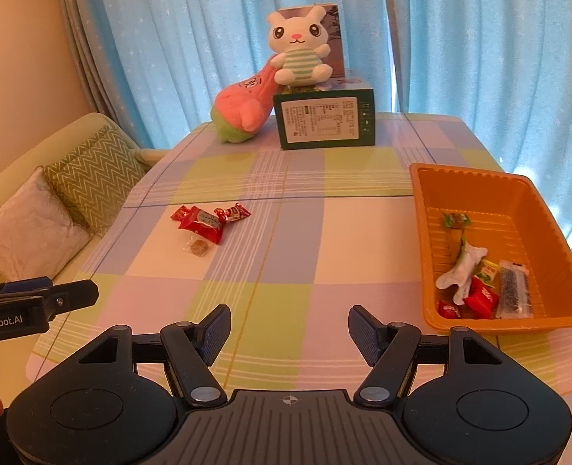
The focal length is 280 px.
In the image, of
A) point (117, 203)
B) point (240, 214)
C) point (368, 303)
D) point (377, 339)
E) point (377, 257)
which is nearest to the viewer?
point (377, 339)

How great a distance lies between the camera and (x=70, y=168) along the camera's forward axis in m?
0.964

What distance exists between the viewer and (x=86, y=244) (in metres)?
1.047

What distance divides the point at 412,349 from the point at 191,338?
0.072 metres

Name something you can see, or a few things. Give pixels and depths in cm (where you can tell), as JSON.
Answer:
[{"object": "orange basket", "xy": [521, 195], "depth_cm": 34.2}, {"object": "green box", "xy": [324, 120], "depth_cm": 56.1}, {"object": "clear-wrapped brown candy", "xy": [198, 247]}]

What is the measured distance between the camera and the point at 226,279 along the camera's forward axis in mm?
374

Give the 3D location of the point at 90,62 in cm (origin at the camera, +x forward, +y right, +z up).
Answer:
(107.3, -102.9, 90.7)

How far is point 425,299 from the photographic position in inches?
9.24

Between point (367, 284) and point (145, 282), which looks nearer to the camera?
point (367, 284)

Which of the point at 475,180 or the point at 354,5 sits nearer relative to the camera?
the point at 475,180

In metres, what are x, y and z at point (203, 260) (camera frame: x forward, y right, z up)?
(0.405, -0.118, -0.040)

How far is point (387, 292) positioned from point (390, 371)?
0.275 m

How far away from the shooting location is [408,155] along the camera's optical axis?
0.539 meters

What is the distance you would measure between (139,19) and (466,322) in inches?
57.82

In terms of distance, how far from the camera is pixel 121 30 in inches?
37.16

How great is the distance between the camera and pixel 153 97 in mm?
1186

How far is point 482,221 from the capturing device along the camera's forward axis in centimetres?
37.4

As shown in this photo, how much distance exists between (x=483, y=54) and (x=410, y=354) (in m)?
0.889
